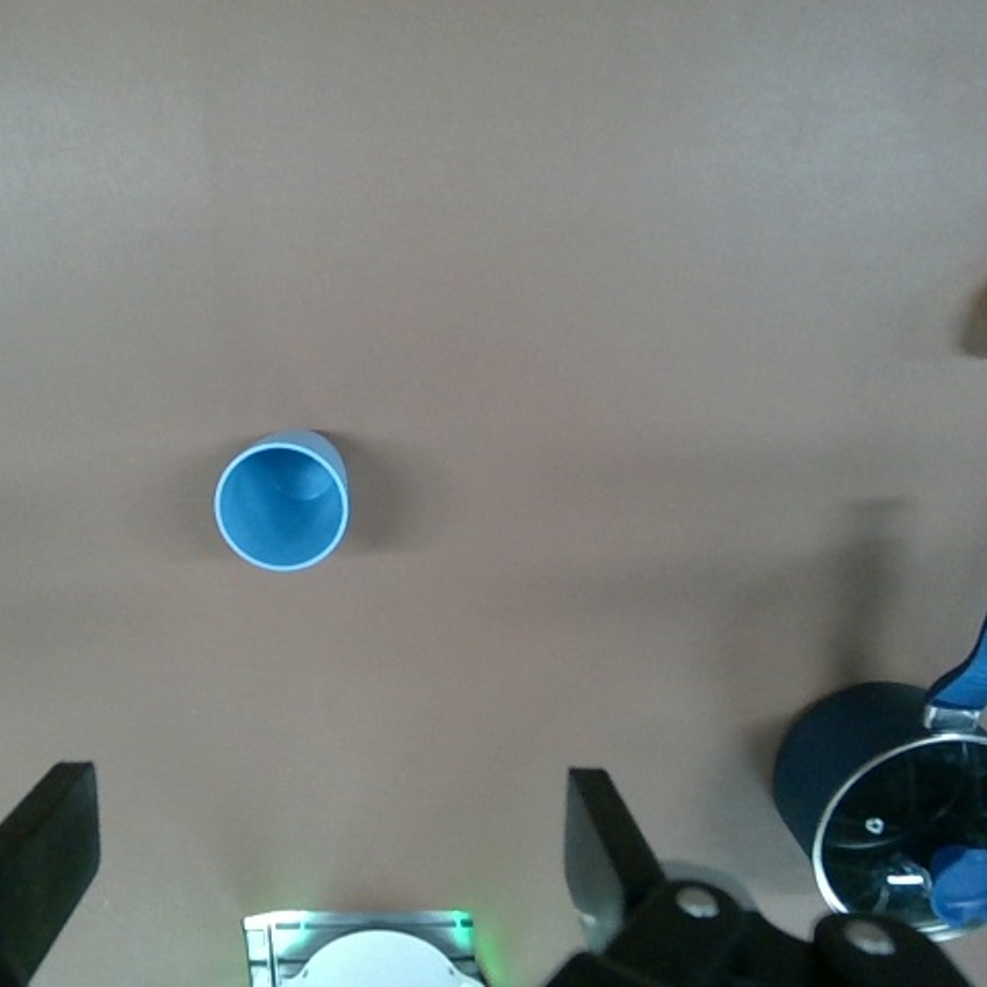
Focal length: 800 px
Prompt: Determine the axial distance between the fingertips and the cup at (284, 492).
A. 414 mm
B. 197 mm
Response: A

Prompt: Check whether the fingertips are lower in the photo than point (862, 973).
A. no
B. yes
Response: A

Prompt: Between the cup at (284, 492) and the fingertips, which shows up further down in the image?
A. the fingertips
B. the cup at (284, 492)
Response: A

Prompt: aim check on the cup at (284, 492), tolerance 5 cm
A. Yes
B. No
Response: B

